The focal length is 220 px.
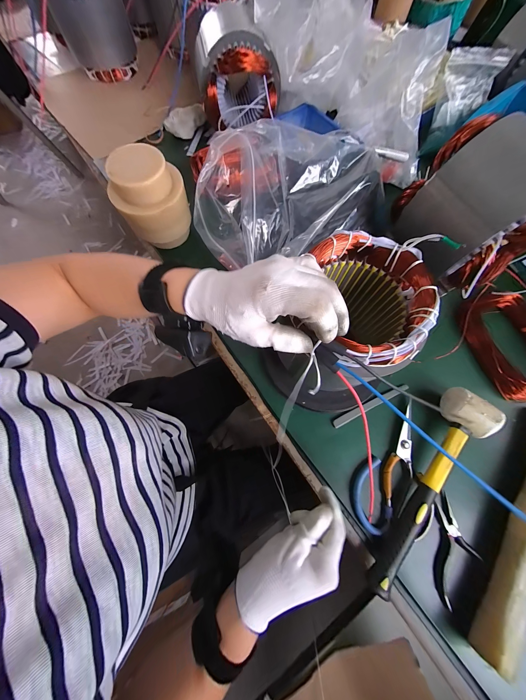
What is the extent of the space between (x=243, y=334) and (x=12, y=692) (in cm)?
24.0

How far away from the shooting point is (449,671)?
25.8 centimetres

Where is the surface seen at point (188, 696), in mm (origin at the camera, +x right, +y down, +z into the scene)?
(-66, 305, 195)

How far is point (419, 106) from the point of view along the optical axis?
1.214 ft

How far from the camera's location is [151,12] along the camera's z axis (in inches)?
24.53

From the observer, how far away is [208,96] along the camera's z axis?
16.90 inches

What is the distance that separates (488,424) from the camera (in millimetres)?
291

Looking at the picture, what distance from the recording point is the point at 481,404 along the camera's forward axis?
11.77 inches

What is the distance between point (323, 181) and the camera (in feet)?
1.160

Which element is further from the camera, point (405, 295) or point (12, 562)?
point (405, 295)

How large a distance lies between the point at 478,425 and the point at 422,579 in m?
0.209

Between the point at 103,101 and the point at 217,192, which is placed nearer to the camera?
the point at 217,192

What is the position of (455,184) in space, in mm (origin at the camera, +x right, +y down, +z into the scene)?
(224, -192, 258)

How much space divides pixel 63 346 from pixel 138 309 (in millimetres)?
1321

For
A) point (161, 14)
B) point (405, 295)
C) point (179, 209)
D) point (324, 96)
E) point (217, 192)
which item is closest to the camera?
point (405, 295)

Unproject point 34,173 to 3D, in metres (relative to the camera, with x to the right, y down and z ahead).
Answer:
(-1.617, -1.256, 1.576)

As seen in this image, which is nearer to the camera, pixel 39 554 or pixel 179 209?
pixel 39 554

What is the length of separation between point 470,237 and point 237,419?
1.045 metres

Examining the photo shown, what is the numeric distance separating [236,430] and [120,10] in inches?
54.74

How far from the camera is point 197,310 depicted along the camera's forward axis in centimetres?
20.1

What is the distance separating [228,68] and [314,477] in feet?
2.299

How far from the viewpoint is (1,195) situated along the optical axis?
1.513m

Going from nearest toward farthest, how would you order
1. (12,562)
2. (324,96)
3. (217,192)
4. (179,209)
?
(12,562) < (179,209) < (217,192) < (324,96)
